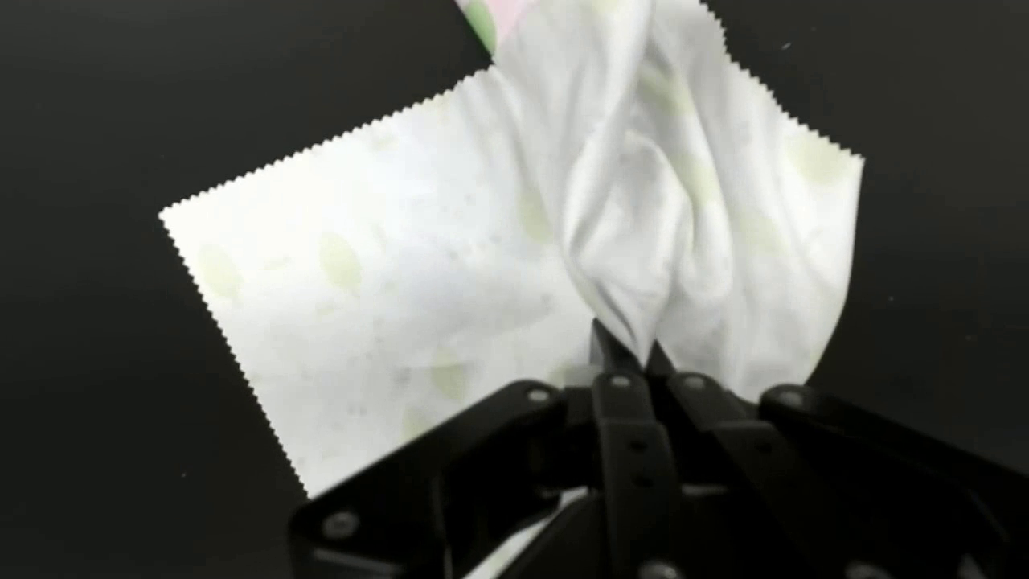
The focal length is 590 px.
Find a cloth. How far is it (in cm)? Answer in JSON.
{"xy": [605, 186], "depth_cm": 16.1}
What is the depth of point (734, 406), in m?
0.12
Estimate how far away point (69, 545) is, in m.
0.22
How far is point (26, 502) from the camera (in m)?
0.22
